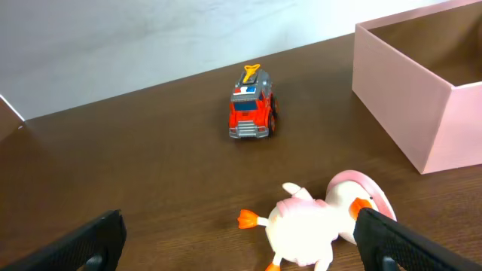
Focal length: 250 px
Gripper aimed at the red toy fire truck, within 2.9 cm?
A) Yes B) No
B

How much lateral travel brings the tool tip in line with the pink-and-white duck toy?
A) right by 5.2 cm B) left by 5.2 cm
A

In gripper-forward terms, how far away is the red toy fire truck from the tips?
A) 23.4 cm B) 49.0 cm
A

how far ahead of the gripper tips is the pink-and-white duck toy along its axis
A) 3.9 cm B) 7.2 cm
B

